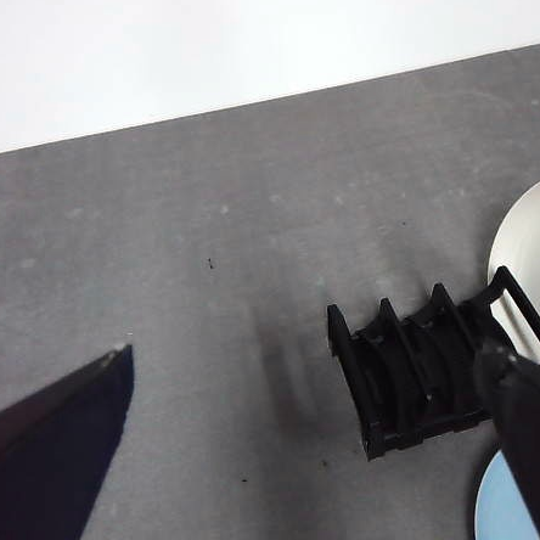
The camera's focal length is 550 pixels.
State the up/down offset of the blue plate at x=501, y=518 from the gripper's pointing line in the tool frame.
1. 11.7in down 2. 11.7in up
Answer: 1. 11.7in down
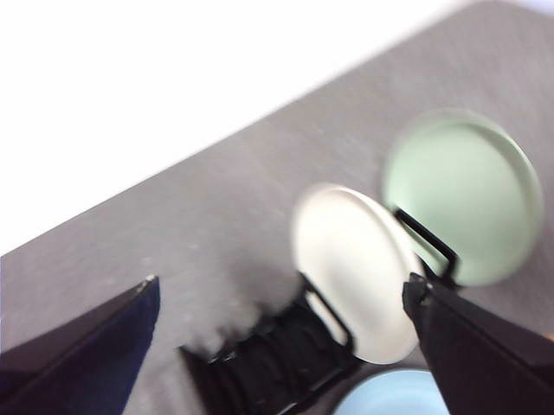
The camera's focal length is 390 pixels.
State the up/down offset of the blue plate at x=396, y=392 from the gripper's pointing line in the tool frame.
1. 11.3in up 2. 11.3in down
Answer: 2. 11.3in down
